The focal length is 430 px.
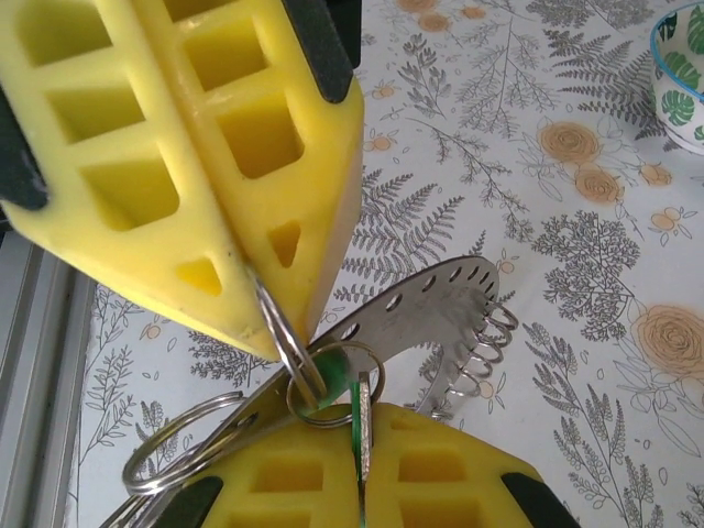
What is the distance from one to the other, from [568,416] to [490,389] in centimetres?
3.7

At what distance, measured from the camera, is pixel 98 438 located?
210 mm

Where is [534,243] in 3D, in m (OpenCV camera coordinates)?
(0.106, -0.012, 0.254)

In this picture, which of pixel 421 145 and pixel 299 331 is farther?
pixel 421 145

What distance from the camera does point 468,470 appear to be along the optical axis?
0.065 meters

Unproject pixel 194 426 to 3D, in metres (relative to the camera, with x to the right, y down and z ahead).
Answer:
(-0.079, 0.080, 0.209)

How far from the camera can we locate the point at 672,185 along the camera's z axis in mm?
271

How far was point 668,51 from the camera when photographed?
28.4 centimetres

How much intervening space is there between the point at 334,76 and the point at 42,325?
264mm

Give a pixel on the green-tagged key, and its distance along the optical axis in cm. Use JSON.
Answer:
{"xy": [361, 422], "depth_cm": 7.3}

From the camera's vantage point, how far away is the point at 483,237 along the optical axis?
25.9cm

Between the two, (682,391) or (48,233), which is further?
(682,391)

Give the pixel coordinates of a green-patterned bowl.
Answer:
[682,67]

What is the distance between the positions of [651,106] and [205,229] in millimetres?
363

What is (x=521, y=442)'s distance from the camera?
0.648ft

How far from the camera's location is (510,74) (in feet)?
1.110

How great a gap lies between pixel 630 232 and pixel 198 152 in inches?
10.62

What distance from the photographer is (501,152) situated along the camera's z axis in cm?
29.5

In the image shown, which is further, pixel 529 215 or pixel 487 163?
pixel 487 163
